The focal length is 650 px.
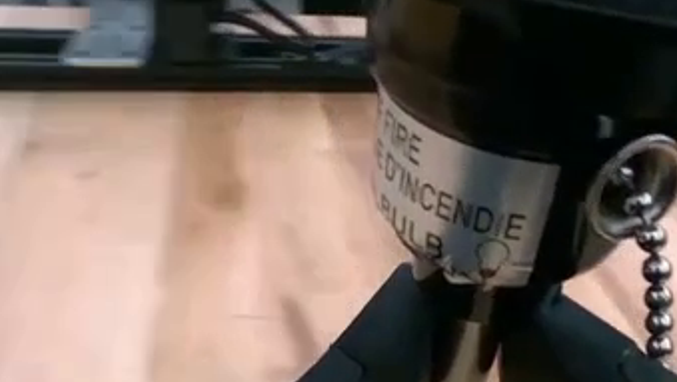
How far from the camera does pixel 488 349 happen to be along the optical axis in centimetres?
9.0

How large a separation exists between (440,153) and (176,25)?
39.4 centimetres

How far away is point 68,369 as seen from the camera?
0.26m

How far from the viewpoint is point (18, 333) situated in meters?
0.27

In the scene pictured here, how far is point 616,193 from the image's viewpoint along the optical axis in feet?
0.24

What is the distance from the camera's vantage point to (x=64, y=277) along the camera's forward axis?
29.8 cm

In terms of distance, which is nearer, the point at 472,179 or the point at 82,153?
the point at 472,179

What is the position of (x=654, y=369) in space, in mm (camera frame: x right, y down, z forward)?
(33, 19, 65)

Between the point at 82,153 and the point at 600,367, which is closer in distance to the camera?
the point at 600,367

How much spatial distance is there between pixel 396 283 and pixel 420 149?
2.6cm

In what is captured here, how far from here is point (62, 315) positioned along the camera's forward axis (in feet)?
0.92

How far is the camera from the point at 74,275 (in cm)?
29.9

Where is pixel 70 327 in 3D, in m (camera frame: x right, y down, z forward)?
(-0.107, 0.055, 0.275)

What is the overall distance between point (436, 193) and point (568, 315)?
0.02 meters

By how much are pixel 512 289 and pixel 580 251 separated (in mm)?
13

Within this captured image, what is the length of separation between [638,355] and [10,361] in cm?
25.1

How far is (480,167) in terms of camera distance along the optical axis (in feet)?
0.24

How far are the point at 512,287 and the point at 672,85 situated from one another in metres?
0.03

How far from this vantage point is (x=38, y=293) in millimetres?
289

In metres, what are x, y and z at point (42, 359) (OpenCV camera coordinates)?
(-0.112, 0.064, 0.261)
